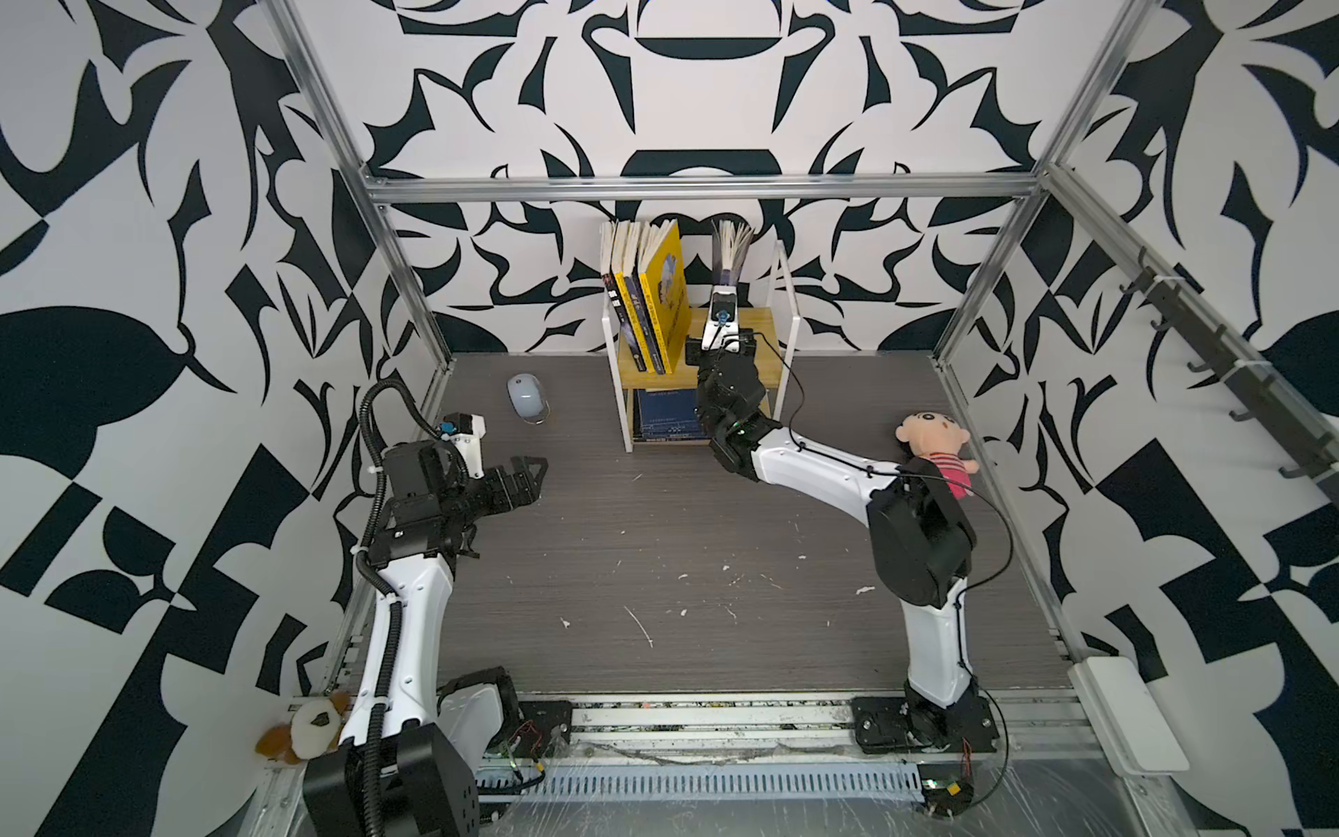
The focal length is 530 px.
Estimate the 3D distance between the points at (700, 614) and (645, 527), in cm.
18.5
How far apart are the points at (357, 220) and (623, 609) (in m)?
0.854
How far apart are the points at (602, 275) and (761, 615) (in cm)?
59.3
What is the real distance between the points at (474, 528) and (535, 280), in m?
0.611
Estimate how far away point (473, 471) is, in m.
0.711
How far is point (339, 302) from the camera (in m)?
0.912
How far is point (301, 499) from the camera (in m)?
0.820
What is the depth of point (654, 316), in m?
0.826
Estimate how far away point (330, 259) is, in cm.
88.6
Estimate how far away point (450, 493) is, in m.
0.672
